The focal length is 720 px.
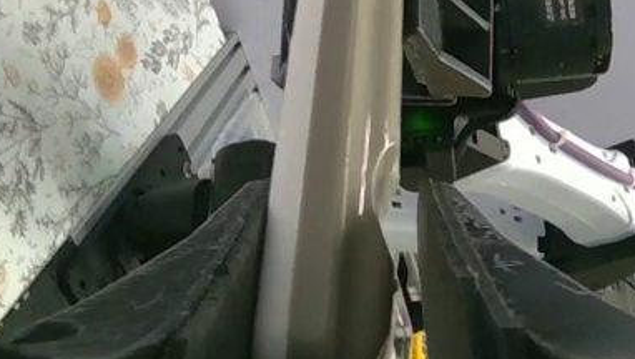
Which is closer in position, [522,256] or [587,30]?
[522,256]

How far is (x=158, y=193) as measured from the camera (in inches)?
22.57

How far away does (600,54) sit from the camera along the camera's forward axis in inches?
12.62

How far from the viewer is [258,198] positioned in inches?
5.18

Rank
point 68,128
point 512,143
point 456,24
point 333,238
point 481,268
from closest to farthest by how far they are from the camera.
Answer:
1. point 481,268
2. point 333,238
3. point 456,24
4. point 512,143
5. point 68,128

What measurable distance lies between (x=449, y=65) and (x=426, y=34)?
0.023m

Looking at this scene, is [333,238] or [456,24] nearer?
[333,238]

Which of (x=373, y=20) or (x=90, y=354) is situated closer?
(x=90, y=354)

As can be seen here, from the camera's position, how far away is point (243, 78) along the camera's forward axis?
829mm

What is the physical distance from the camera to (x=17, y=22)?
492 mm

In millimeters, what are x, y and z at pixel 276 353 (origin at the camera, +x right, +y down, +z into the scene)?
(-6, 27, 114)

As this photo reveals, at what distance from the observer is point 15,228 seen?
1.541ft

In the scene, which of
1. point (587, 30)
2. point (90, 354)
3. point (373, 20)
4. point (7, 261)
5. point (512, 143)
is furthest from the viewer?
point (7, 261)

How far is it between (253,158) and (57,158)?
136 millimetres

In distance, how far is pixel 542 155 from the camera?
17.87 inches

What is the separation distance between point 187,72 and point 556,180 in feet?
1.282

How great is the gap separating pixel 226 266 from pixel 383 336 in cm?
3.7

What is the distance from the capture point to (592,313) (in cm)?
8.1

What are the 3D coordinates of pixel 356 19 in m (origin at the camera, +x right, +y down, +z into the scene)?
(0.008, -0.033, 0.145)

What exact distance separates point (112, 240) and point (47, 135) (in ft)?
0.305

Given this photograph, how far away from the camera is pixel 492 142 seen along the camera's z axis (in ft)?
1.315

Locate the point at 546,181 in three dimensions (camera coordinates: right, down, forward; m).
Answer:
(0.151, 0.001, 0.463)
